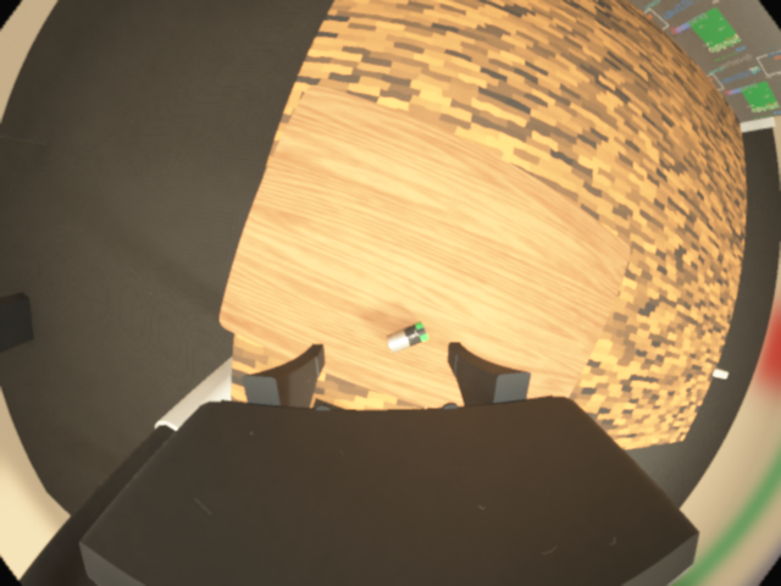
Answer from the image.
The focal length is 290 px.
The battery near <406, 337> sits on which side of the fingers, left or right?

Right

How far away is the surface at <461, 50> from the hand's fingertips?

44.5 centimeters

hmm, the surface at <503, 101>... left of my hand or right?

Right

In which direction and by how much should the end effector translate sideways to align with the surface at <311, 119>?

9.9 centimeters left

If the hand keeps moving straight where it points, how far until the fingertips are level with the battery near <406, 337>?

21.3 centimeters

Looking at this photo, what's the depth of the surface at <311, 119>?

33.6 centimeters

